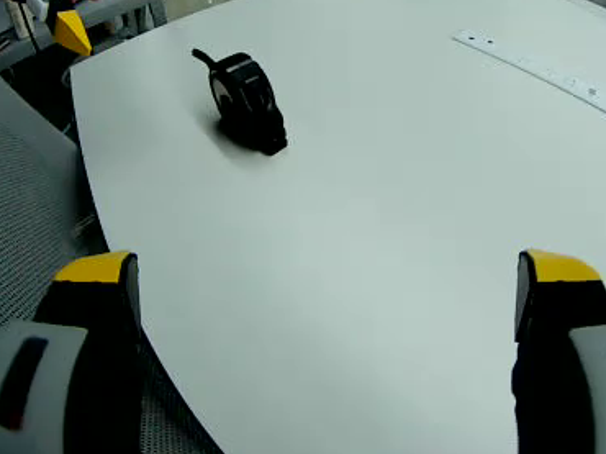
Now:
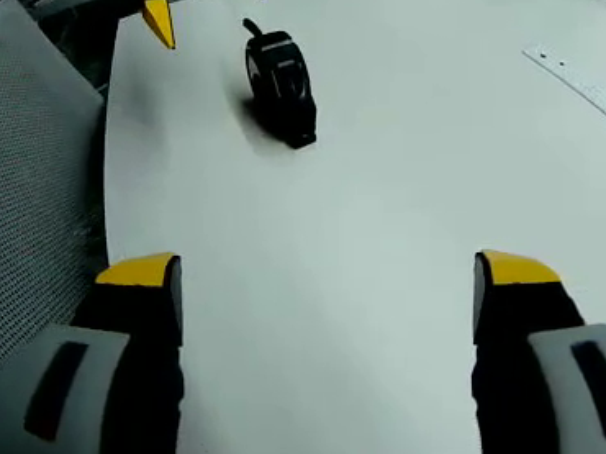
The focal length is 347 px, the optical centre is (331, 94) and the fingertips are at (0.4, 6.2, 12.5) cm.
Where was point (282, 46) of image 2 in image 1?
[244, 66]
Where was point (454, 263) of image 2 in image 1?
[440, 246]
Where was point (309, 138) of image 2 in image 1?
[280, 143]
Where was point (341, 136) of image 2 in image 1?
[310, 140]
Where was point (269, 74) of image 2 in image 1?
[238, 92]
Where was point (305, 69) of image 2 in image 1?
[268, 83]
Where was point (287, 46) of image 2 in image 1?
[249, 65]
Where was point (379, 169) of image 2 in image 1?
[348, 161]
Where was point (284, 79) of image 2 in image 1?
[252, 94]
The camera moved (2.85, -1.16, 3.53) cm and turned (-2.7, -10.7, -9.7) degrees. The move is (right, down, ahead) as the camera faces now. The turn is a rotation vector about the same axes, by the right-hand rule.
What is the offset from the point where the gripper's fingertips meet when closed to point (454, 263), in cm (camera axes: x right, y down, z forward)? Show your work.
In image 1: (440, 246)
Lens distortion: too large to triangulate
Depth by eye ≈ 23.1 cm
Right of the camera ≈ 9.4 cm
Down from the camera ≈ 12.9 cm
From the fingertips = (right, down, depth) − fingertips = (9.4, 12.9, 23.1) − (0.4, 6.2, 12.5) = (9.0, 6.7, 10.6) cm
Would closing now pinch that exact spot? no
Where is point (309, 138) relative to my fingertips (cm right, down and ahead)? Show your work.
In image 1: (280, 143)
Lens distortion: small
Without the rotation = (280, 143) rotated by (2.7, 10.7, 9.7) degrees = (339, 122)
Disparity in x = 339 − 309 = 30 px
Pixels from centre = 339 − 331 = 8 px
Depth = (focal length × move right − pixels from centre × move ahead) ÷ disparity = (347 × 2.85 − 8 × 3.53) ÷ 30 = (988.95 − 28.24) ÷ 30 = 960.71 ÷ 30 = 32.0 cm
Right of the camera = (x − centre x) × depth ÷ focal length = (309 − 331) × 32.0 ÷ 347 = -2.0 cm
Down from the camera = (y − centre y) × depth ÷ focal length = (138 − 94) × 32.0 ÷ 347 = 4.1 cm
From the fingertips = (right, down, depth) − fingertips = (-2.0, 4.1, 32.0) − (0.4, 6.2, 12.5) = (-2.4, -2.1, 19.5) cm
Would closing now pinch that exact spot? no
